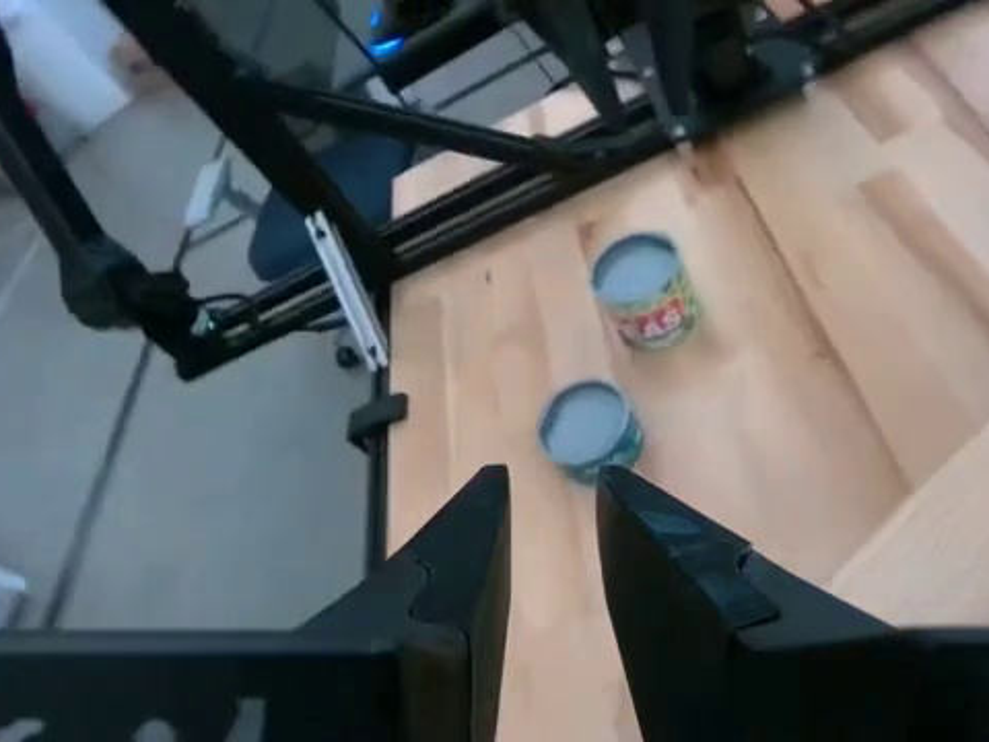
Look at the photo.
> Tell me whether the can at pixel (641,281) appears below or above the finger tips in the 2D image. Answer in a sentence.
The can at pixel (641,281) appears above the finger tips in the 2D image.
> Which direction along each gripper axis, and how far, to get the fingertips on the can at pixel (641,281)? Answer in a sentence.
Go 8.5 centimetres right, 4.2 centimetres down and 34.5 centimetres forward.
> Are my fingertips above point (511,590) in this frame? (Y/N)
Y.
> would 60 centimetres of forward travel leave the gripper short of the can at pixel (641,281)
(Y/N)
N
